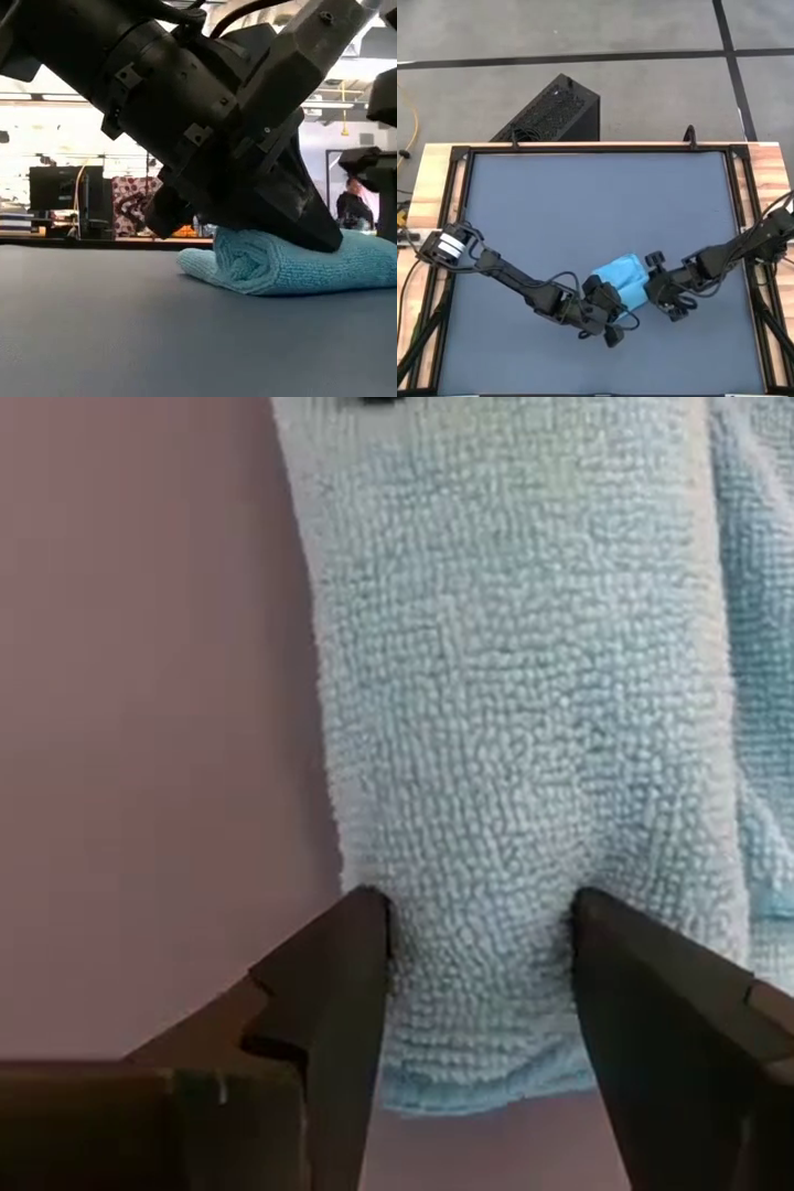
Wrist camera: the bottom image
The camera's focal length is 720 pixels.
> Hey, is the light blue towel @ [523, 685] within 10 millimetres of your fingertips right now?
Nope
